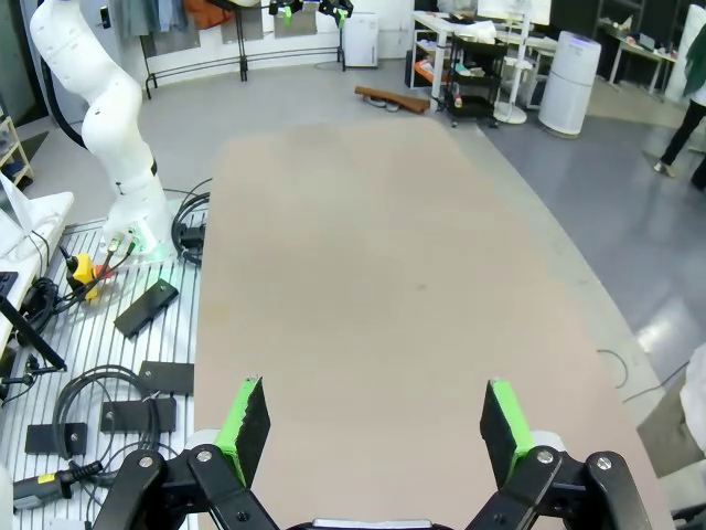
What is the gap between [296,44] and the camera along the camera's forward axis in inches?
147.68

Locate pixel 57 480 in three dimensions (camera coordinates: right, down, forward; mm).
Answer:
(-492, 340, 467)

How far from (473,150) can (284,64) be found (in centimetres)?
248.4

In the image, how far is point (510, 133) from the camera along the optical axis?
9.460 feet

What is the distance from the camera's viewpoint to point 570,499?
0.083 meters

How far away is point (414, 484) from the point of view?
1.387ft

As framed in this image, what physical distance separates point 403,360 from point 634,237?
2348mm

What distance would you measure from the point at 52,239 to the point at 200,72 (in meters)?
3.661

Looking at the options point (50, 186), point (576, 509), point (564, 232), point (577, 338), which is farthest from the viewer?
point (50, 186)

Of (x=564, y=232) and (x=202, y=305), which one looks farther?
(x=564, y=232)

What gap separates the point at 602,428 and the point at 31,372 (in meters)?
0.978

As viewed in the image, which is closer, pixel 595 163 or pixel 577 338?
pixel 577 338

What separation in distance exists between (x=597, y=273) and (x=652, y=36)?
425.6cm

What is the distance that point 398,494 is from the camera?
414mm

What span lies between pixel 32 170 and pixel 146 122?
1187 mm

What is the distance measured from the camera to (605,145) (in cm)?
294.1

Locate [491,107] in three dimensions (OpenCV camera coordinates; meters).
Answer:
(1.100, -1.344, 2.896)

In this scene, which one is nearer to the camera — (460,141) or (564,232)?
(564,232)

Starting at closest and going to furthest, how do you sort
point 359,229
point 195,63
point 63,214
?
point 359,229, point 63,214, point 195,63

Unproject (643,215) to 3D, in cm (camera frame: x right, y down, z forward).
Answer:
(203.2, -41.7, 227.5)

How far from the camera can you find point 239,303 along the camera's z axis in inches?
23.82

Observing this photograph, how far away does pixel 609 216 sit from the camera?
223.1 cm

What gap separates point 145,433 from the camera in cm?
57.6
